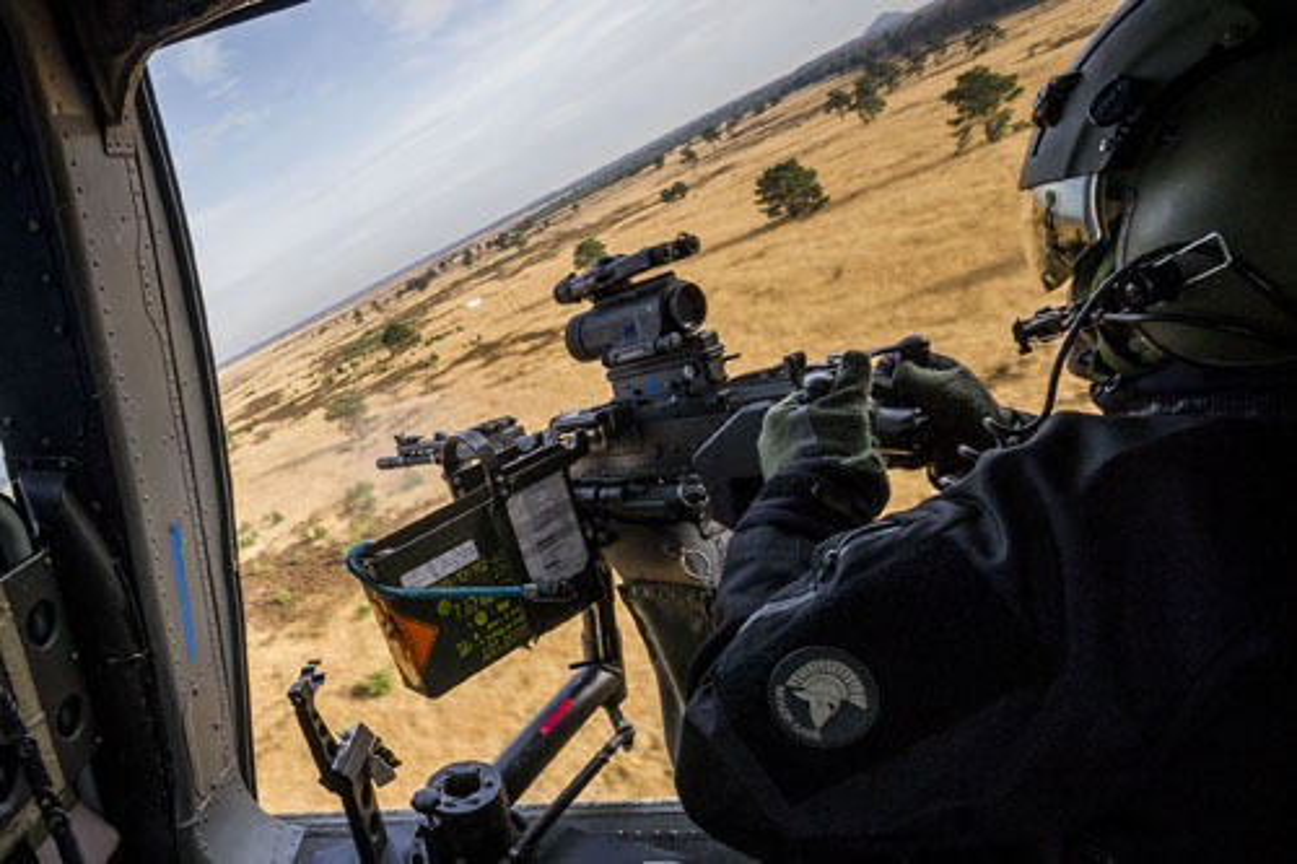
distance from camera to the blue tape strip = 98.8 cm.
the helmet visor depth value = 65.4 cm.
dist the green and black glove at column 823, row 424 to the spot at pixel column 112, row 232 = 74.4 cm.
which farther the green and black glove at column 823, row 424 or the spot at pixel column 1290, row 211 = The green and black glove at column 823, row 424.
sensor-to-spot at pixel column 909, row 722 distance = 45.1 cm.
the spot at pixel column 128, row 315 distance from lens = 91.0 cm.
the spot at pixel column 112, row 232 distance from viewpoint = 89.3 cm.
